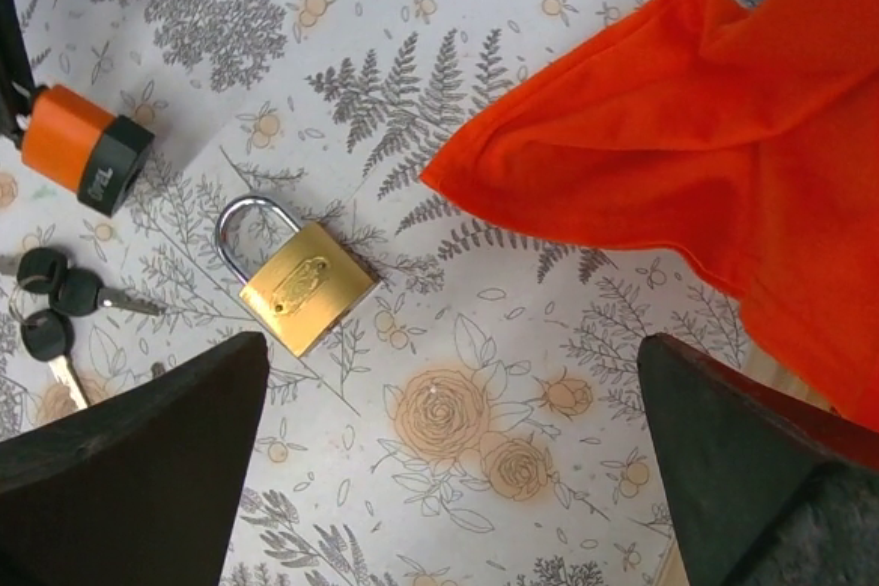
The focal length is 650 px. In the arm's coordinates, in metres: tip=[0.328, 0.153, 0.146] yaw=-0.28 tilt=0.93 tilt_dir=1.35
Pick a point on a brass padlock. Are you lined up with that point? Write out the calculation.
Brass padlock: at (310, 283)
Spot straight below the gripper: (482, 326)
Offset right in the picture ≈ -0.072 m
Offset up in the picture ≈ 0.019 m
Picture right, in the arm's axes = (cos(yaw), sin(yaw)) = (cos(-0.28), sin(-0.28)) = (0.961, -0.276)
Picture up, in the arm's axes = (-sin(yaw), cos(yaw)) = (0.276, 0.961)
Move = offset right × picture right + offset up × picture up = -0.072 × (0.961, -0.276) + 0.019 × (0.276, 0.961) = (-0.064, 0.038) m
New position = tip + move = (0.328, 0.153) + (-0.064, 0.038) = (0.264, 0.191) m
Distance to move = √((-0.064)² + 0.038²) = 0.074 m
Lined up (within 0.02 m)? 0.074 ≥ 0.02, so no
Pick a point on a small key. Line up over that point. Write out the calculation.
Small key: at (44, 329)
Spot straight below the gripper: (482, 326)
Offset right in the picture ≈ -0.203 m
Offset up in the picture ≈ -0.001 m
Picture right, in the arm's axes = (cos(yaw), sin(yaw)) = (cos(-0.28), sin(-0.28)) = (0.961, -0.276)
Picture up, in the arm's axes = (-sin(yaw), cos(yaw)) = (0.276, 0.961)
Move = offset right × picture right + offset up × picture up = -0.203 × (0.961, -0.276) + (-0.001) × (0.276, 0.961) = (-0.195, 0.055) m
New position = tip + move = (0.328, 0.153) + (-0.195, 0.055) = (0.133, 0.208) m
Distance to move = √((-0.195)² + 0.055²) = 0.203 m
Lined up before moving (within 0.02 m)? 0.203 ≥ 0.02, so no
